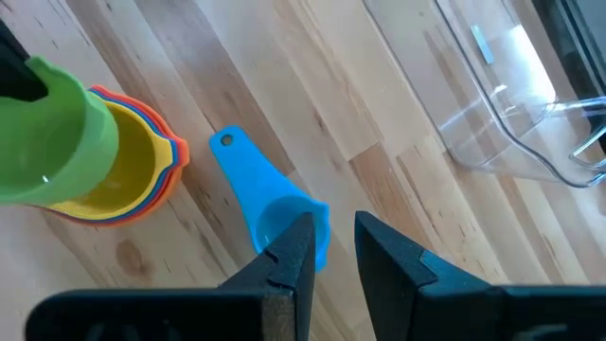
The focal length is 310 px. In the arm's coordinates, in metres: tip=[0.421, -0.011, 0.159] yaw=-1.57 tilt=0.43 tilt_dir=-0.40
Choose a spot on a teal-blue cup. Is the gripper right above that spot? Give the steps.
Teal-blue cup: pixel (270, 205)
Going straight down, the gripper lands at: (293, 200)
Gap right in the image ≈ -0.018 m
Gap up in the image ≈ -0.004 m
Image right, in the arm's axes = (cos(yaw), sin(yaw)) = (cos(-1.57), sin(-1.57)) = (0.001, -1.000)
Image up, in the arm's axes = (-sin(yaw), cos(yaw)) = (1.000, 0.001)
Move = gap right × image right + gap up × image up = -0.018 × (0.001, -1.000) + (-0.004) × (1.000, 0.001) = (-0.004, 0.018) m
Goal = tip + move = (0.421, -0.011) + (-0.004, 0.018) = (0.417, 0.007) m
Distance to move = √((-0.004)² + 0.018²) = 0.018 m
Lined up (within 0.02 m)? 0.018 < 0.02, so yes
